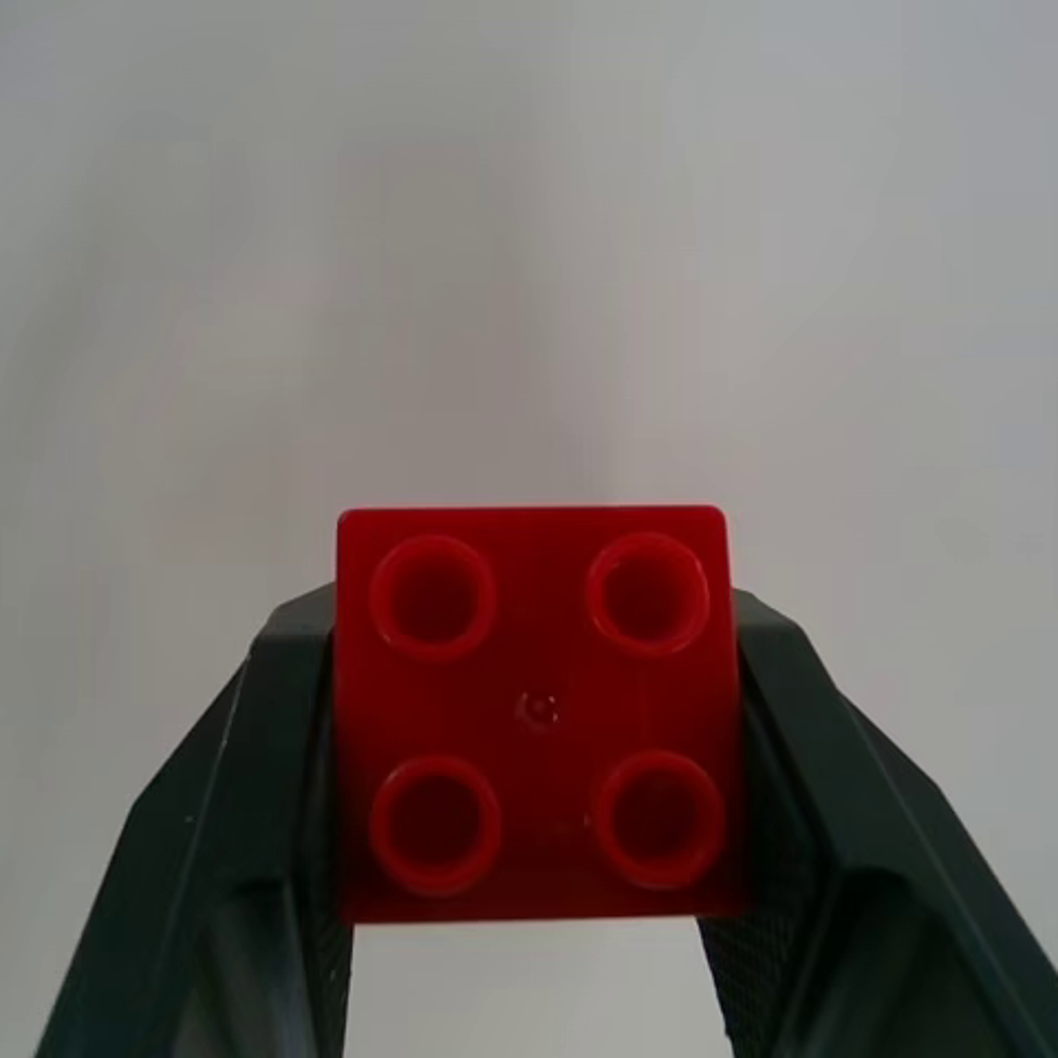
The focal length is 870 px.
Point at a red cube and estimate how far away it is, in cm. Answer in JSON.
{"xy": [534, 682], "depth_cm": 6.9}
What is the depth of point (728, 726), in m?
0.07
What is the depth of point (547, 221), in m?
0.20
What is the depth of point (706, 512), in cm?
7.1
